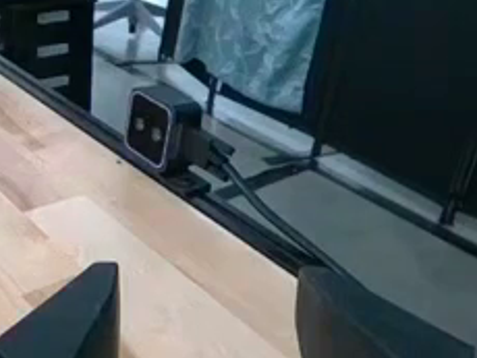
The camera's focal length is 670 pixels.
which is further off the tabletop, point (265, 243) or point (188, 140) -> point (188, 140)
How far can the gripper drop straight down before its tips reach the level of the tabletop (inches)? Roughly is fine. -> 6
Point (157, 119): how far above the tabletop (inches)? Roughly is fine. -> 2
